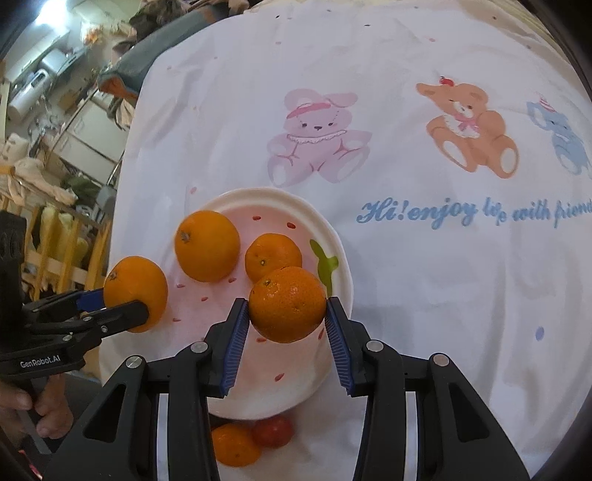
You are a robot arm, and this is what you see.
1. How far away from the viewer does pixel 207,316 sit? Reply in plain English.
Seen from the camera, pixel 207,316 lies at a depth of 20.3 centimetres.
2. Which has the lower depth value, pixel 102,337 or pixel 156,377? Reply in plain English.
For pixel 102,337 versus pixel 156,377, closer to the camera is pixel 156,377.
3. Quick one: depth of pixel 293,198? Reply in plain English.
By my estimate, pixel 293,198 is 18.2 centimetres from the camera.
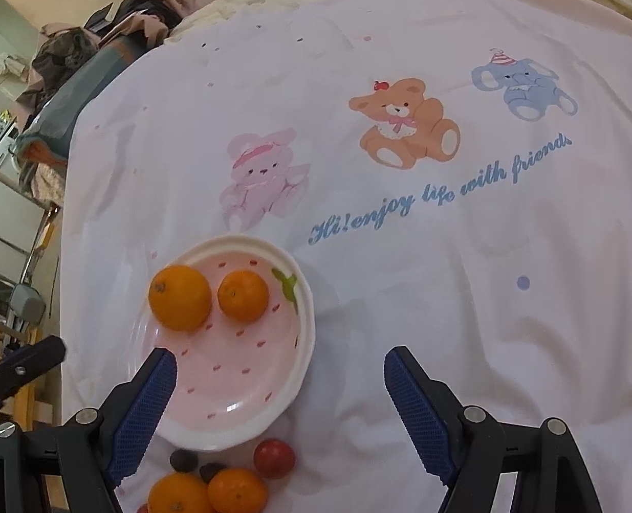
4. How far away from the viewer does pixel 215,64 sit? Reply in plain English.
Seen from the camera, pixel 215,64 lies at a depth of 48.7 centimetres.
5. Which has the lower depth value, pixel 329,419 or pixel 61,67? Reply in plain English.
For pixel 329,419 versus pixel 61,67, closer to the camera is pixel 329,419.
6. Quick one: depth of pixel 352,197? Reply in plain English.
By my estimate, pixel 352,197 is 28.2 centimetres from the camera.
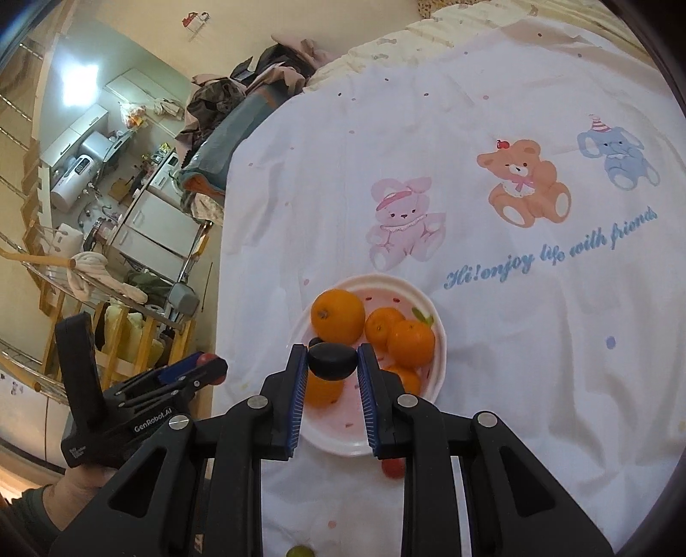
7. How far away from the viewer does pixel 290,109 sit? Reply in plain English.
Seen from the camera, pixel 290,109 lies at a depth of 60.8 centimetres.
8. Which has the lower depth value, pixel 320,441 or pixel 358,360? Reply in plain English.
For pixel 320,441 versus pixel 358,360, closer to the camera is pixel 358,360.
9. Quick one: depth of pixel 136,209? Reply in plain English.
By my estimate, pixel 136,209 is 194.2 centimetres from the camera.
